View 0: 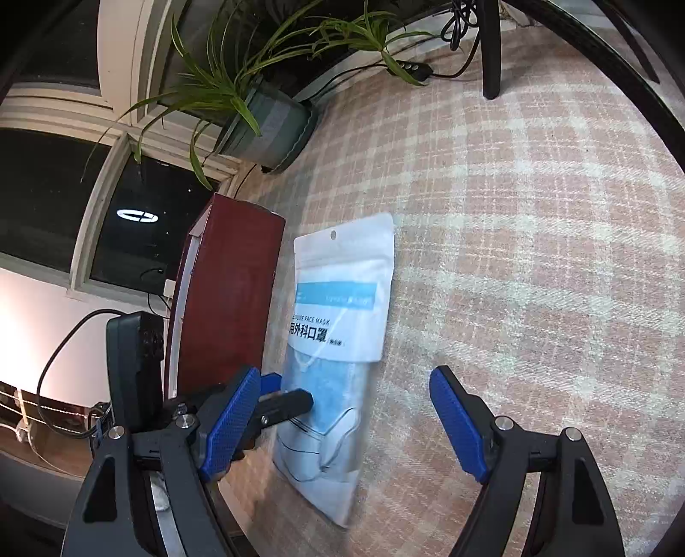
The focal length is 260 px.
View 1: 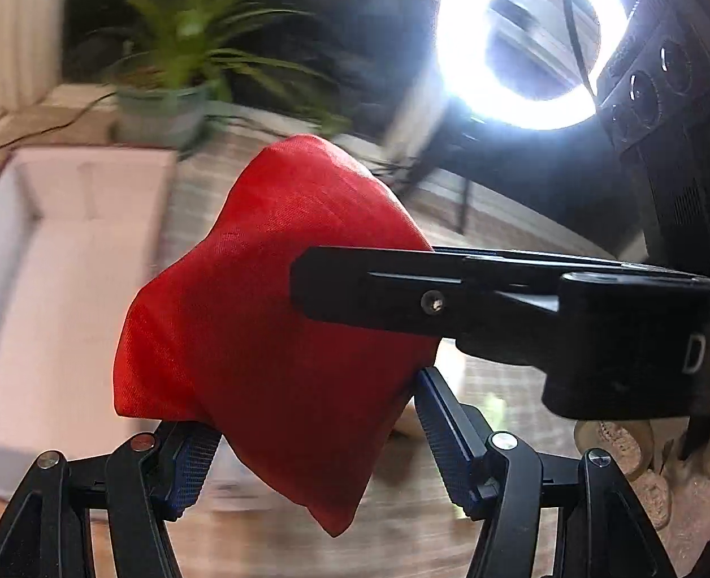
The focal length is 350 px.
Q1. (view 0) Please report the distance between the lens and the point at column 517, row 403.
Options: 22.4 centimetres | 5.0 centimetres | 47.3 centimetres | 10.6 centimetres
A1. 10.6 centimetres

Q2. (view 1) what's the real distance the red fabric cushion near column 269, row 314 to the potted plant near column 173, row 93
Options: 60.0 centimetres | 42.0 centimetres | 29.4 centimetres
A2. 29.4 centimetres

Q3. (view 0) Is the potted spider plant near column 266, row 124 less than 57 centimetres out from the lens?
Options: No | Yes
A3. Yes

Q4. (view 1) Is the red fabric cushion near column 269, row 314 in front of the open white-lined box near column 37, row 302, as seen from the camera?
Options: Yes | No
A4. Yes

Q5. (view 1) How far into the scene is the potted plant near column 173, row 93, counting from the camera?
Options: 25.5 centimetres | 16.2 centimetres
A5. 25.5 centimetres

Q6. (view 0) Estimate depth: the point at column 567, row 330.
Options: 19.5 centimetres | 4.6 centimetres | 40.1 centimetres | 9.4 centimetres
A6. 9.4 centimetres

